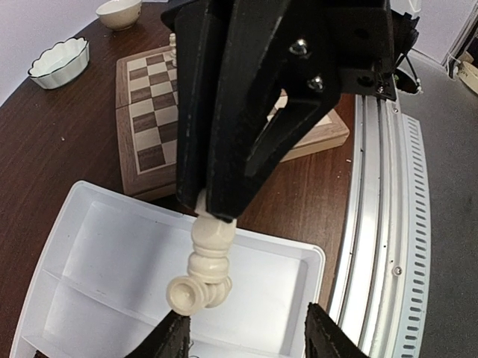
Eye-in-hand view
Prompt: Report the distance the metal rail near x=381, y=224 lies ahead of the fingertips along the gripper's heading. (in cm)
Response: About 16.7 centimeters

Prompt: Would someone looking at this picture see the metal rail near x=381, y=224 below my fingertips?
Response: No

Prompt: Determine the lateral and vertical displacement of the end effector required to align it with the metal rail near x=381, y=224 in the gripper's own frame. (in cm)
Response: 16.0 centimeters to the right and 6.6 centimeters down

